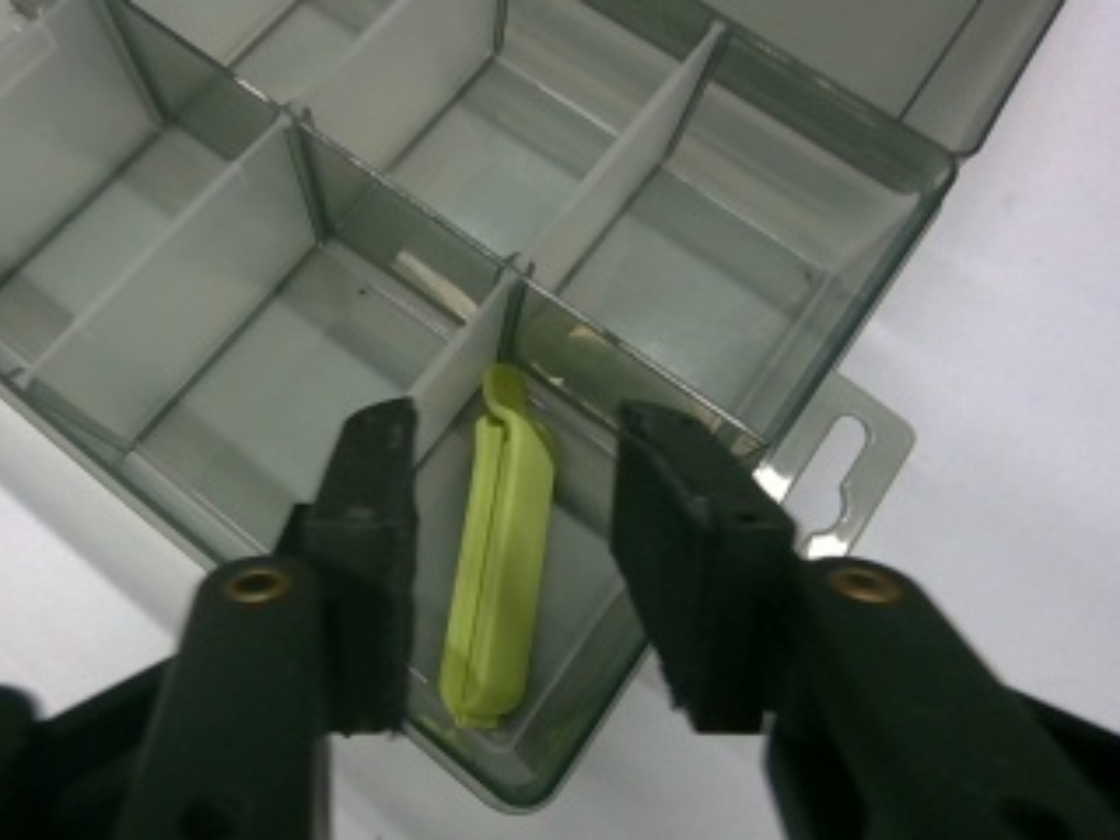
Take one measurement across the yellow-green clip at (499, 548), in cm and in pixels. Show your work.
True size: about 1.5 cm
Opposite edges: (464, 543), (544, 555)
Size in pixels = sqrt((544 - 464)^2 + (555 - 543)^2) = 81 px
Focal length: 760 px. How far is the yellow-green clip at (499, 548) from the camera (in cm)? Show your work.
Distance from the camera = focal length * true size / size in pixels = 760 * 1.5 / 81 = 14.1 cm
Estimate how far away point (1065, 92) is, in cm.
18.5
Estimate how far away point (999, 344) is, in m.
0.17
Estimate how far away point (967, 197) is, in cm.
17.6
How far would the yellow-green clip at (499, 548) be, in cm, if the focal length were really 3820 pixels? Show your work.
Distance from the camera = focal length * true size / size in pixels = 3820 * 1.5 / 81 = 70.7 cm
